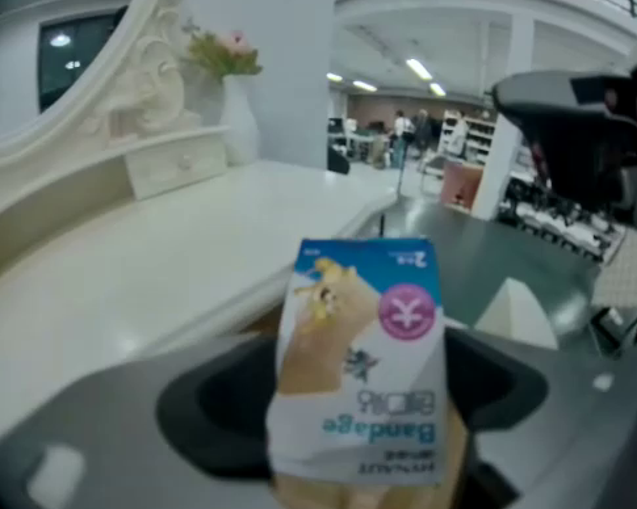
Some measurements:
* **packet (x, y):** column 361, row 378
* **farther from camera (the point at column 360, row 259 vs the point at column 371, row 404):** The point at column 360, row 259.
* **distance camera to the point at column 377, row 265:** 9.9cm.
